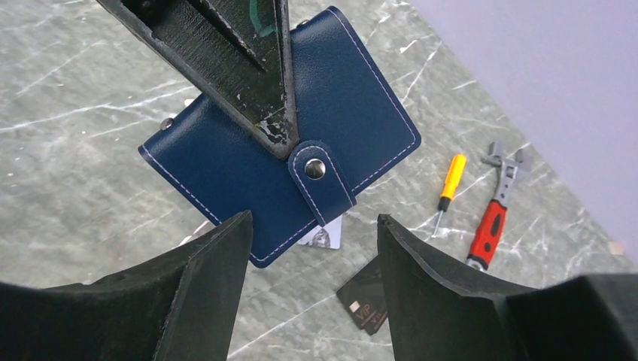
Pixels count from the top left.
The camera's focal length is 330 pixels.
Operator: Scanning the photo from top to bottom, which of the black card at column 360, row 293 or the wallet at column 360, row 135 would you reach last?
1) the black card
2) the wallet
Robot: 1
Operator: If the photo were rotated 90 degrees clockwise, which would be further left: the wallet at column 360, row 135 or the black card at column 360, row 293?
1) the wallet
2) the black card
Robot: 2
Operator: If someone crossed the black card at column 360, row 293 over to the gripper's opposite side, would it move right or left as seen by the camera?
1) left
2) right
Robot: 1
